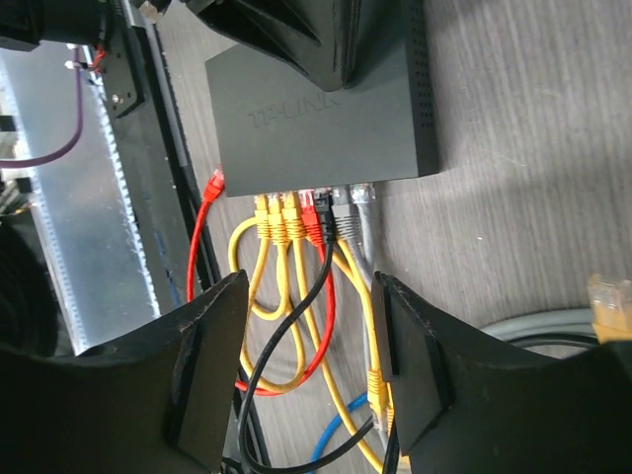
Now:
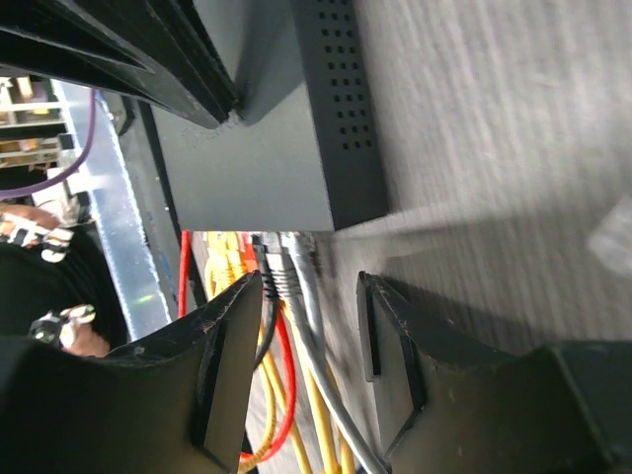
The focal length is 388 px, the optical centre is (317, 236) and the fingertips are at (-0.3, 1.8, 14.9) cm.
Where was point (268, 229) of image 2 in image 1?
[341, 184]
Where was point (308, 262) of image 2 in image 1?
[372, 207]
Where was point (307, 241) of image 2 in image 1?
[371, 193]
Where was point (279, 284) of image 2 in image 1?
[343, 228]
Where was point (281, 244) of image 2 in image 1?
[349, 196]
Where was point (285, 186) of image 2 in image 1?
[373, 148]
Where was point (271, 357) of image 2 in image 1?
[309, 308]
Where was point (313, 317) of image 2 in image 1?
[369, 250]
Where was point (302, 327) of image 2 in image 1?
[360, 258]
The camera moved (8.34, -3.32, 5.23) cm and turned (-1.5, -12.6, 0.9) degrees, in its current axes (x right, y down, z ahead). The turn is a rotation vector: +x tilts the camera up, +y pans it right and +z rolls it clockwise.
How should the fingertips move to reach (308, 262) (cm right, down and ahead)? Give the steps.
In image 1: (372, 207)
Lens distortion: small
Without the rotation = (372, 207) rotated by (1.5, 12.6, -0.9) degrees = (463, 193)
Disparity in x = 463 - 308 = 155 px
Pixels from centre = 463 - 317 = 146 px
Depth = (focal length * move right - pixels from centre * move ahead) / disparity = (388 * 8.34 - 146 * 5.23) / 155 = (3235.92 - 763.58) / 155 = 2472.34 / 155 = 16.0 cm
Right of the camera = (x - centre x) * depth / focal length = (308 - 317) * 16.0 / 388 = -0.4 cm
Down from the camera = (y - centre y) * depth / focal length = (262 - 236) * 16.0 / 388 = 1.1 cm
From the fingertips = (right, down, depth) - fingertips = (-0.4, 1.1, 16.0) - (-0.3, 1.8, 14.9) = (-0.1, -0.7, 1.1) cm
If I closed now, would that point be between the fingertips? maybe
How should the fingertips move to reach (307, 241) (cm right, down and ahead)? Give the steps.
In image 1: (371, 193)
Lens distortion: small
Without the rotation = (371, 193) rotated by (1.5, 12.6, -0.9) degrees = (462, 178)
Disparity in x = 462 - 307 = 155 px
Pixels from centre = 462 - 317 = 145 px
Depth = (focal length * move right - pixels from centre * move ahead) / disparity = (388 * 8.34 - 145 * 5.23) / 155 = (3235.92 - 758.35) / 155 = 2477.57 / 155 = 16.0 cm
Right of the camera = (x - centre x) * depth / focal length = (307 - 317) * 16.0 / 388 = -0.4 cm
Down from the camera = (y - centre y) * depth / focal length = (241 - 236) * 16.0 / 388 = 0.2 cm
From the fingertips = (right, down, depth) - fingertips = (-0.4, 0.2, 16.0) - (-0.3, 1.8, 14.9) = (-0.1, -1.6, 1.1) cm
If I closed now, would that point be between the fingertips? no
